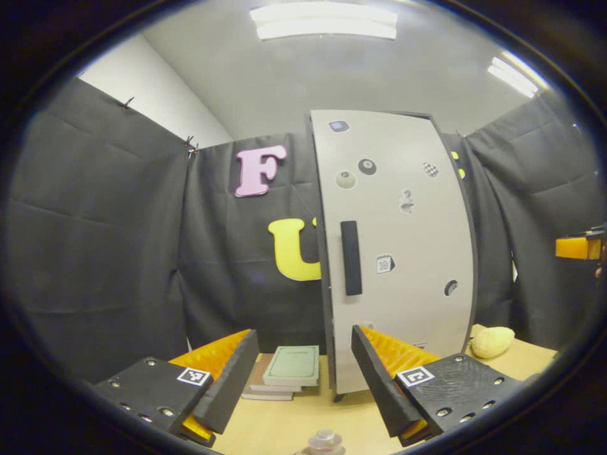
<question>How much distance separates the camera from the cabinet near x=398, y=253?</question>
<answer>38.8 cm</answer>
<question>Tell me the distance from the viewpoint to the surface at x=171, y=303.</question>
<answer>80.7 cm</answer>
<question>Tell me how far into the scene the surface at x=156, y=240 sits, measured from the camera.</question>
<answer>82.5 cm</answer>
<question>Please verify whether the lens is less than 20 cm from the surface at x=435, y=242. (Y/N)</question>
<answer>N</answer>
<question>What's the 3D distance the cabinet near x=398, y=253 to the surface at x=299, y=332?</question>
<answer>69.5 cm</answer>
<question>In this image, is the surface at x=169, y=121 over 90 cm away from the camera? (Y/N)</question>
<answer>Y</answer>
